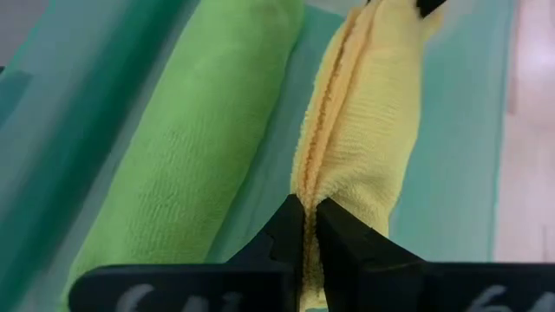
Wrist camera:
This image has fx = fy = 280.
distance from the rolled light green towel at (199, 148) to pixel (325, 264)? Tell me briefly.
Just about 6.9 centimeters.

Tell me how far into the scene the rolled yellow towel at (364, 130) sits, measured from the camera. Tell me briefly.
11.1 centimeters from the camera.

what depth is the rolled light green towel at (199, 148) at
Answer in a sentence.
Its depth is about 11.8 centimeters.

Work out how far pixel (253, 68) is from the rolled yellow towel at (364, 130). Tell me briefly.
Estimated: 6.0 centimeters.

Give the depth of pixel (377, 48) relative to the camera. Tell me briefly.
Looks like 12.2 centimeters.

